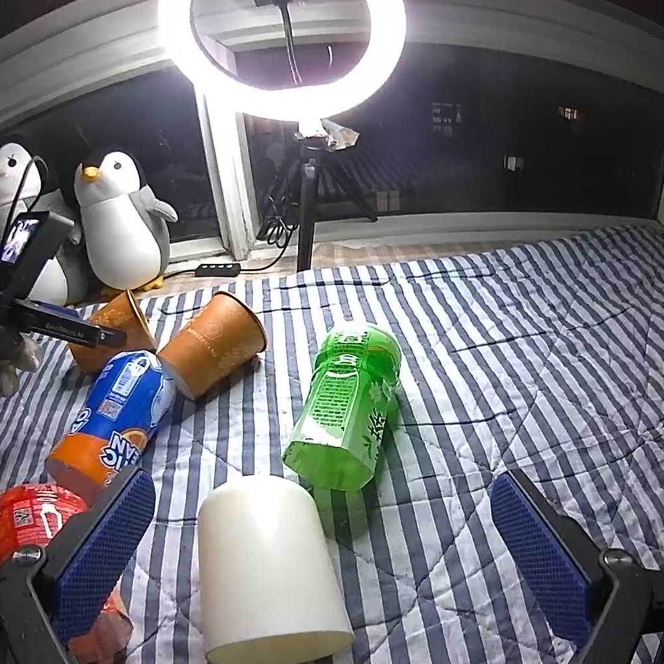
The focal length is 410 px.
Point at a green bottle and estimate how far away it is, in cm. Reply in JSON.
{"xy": [350, 406], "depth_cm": 25.7}
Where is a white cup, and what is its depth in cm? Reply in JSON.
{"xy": [270, 593], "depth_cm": 15.4}
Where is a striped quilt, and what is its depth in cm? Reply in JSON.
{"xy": [599, 364], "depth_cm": 33.3}
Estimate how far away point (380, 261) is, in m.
0.53
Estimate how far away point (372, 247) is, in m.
0.57
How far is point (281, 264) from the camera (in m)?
0.56
